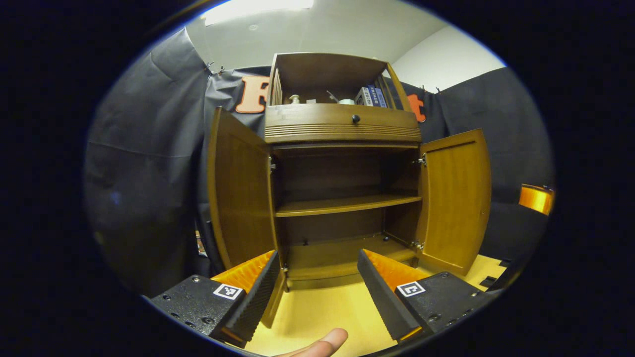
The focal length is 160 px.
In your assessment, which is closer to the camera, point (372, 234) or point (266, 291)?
point (266, 291)

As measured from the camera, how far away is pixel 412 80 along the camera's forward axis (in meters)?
0.877

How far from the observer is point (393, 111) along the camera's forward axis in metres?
0.468

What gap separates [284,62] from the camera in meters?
0.526

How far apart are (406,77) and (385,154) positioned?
94.2cm

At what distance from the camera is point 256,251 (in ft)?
0.899

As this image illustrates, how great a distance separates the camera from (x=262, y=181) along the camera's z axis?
0.374 m

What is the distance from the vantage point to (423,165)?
47.0 cm

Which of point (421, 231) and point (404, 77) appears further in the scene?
point (404, 77)

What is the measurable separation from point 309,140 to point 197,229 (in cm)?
66.1

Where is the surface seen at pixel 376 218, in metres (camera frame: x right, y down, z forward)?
(0.343, 0.246, 0.837)

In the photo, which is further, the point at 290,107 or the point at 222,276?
the point at 290,107

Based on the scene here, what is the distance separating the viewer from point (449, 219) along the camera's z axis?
357 millimetres

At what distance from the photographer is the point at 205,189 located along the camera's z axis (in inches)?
23.04

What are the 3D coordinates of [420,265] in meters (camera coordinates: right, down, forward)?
(0.462, 0.421, 0.491)

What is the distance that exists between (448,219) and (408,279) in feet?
1.529

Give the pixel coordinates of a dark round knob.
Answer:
(354, 118)

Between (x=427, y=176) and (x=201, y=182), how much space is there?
2.984 ft
